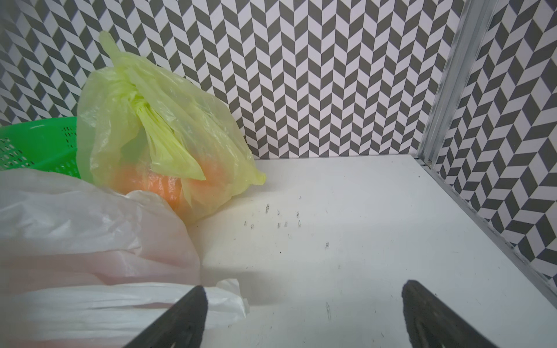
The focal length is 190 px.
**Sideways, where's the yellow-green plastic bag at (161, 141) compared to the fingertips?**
147 mm to the left

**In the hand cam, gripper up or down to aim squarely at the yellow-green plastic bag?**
up

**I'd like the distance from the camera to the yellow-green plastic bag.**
215 mm

